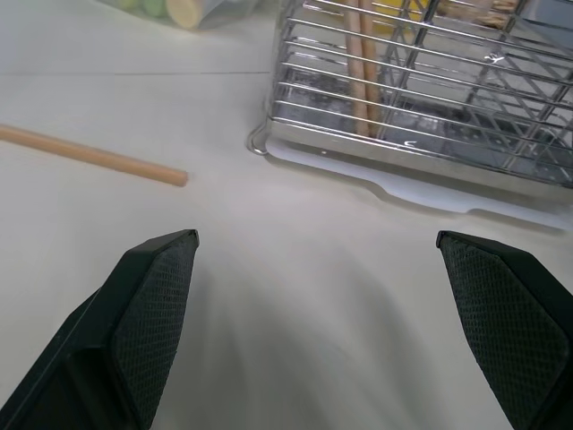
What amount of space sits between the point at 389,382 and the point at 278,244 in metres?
0.074

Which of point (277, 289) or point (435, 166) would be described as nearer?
point (277, 289)

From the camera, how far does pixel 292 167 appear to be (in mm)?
214

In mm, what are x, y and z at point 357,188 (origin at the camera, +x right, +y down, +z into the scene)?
(42, -17, 210)

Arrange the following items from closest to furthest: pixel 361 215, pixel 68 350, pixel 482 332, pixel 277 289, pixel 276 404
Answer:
pixel 68 350 → pixel 482 332 → pixel 276 404 → pixel 277 289 → pixel 361 215

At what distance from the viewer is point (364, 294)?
0.152m

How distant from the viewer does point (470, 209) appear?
20.9 centimetres

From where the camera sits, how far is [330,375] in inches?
4.90

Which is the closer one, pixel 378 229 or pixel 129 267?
pixel 129 267

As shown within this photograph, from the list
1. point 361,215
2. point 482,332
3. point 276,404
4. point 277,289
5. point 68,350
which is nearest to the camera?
point 68,350

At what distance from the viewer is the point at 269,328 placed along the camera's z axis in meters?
0.133

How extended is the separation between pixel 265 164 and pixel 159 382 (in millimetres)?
154

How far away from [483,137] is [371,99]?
66 mm

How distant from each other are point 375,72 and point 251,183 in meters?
0.089

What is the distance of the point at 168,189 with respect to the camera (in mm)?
179

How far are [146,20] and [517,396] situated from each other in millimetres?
414

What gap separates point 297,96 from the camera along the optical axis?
0.199m

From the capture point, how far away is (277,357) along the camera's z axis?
12.5 cm

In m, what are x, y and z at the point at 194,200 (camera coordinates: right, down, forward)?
(-0.046, -0.009, 0.178)

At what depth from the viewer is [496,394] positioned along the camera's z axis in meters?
0.075

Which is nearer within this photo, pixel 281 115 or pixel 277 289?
pixel 277 289

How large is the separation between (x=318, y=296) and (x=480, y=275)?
7.6 cm

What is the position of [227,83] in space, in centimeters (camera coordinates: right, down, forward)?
(-4.6, -10.5, 27.8)
